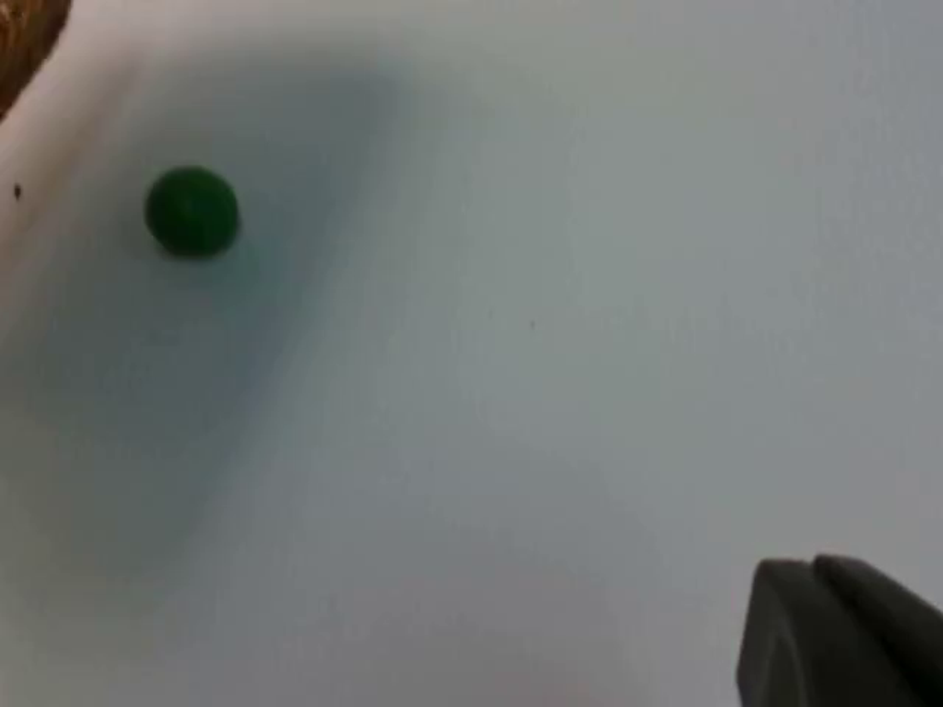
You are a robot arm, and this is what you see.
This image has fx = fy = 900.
Q1. I'd like to know the width of the ball seen at <192, 211>. Use cm.
A1. 4.3 centimeters

